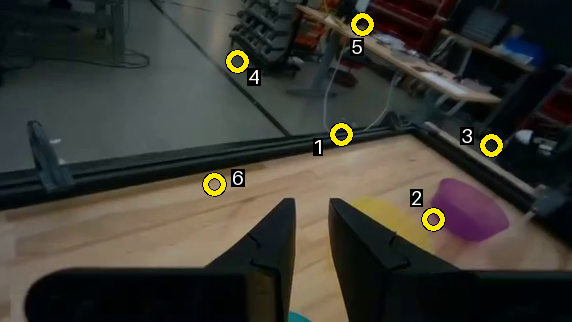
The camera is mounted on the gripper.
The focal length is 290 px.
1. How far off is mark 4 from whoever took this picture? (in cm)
347.8 cm
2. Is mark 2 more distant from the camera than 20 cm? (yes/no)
yes
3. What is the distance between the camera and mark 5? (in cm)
309.9 cm
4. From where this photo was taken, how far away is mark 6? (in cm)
38.6 cm
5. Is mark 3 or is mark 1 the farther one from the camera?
mark 3
